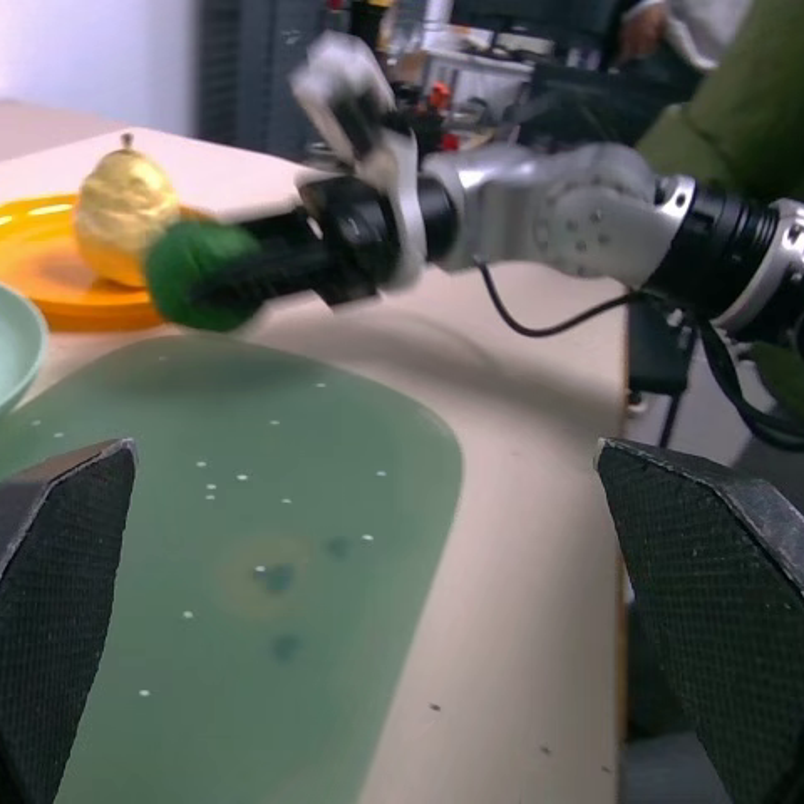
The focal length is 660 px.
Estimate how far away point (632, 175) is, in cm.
31.7
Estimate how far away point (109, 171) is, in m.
0.40
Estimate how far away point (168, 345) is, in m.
0.38
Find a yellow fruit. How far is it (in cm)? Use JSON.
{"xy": [129, 205], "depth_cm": 40.1}
